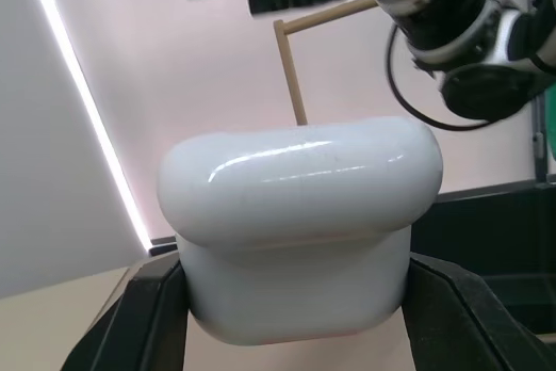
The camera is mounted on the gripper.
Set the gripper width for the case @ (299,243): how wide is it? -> The physical width of the case @ (299,243) comes out to 4.4 centimetres.
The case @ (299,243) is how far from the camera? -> The case @ (299,243) has a depth from the camera of 7.7 centimetres.
